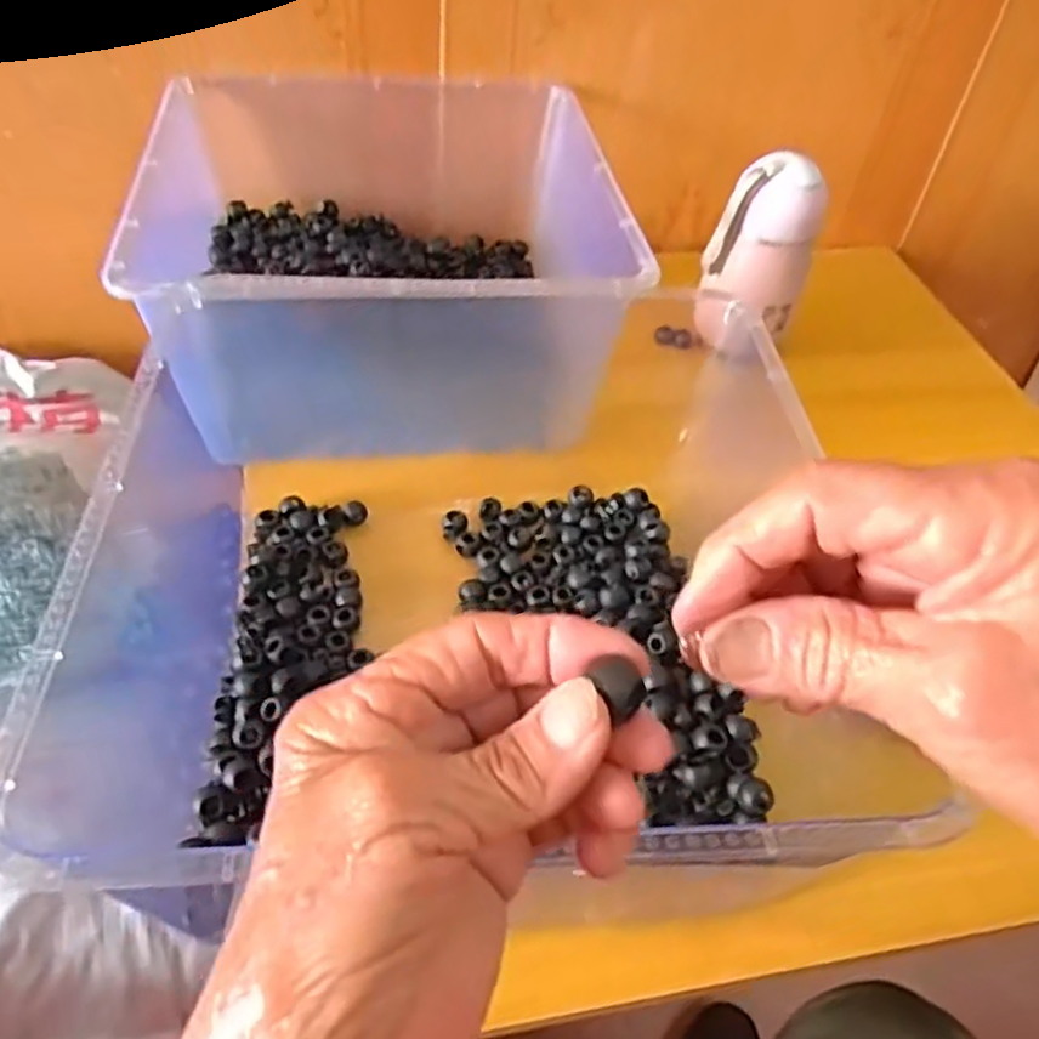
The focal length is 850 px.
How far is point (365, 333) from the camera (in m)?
0.521
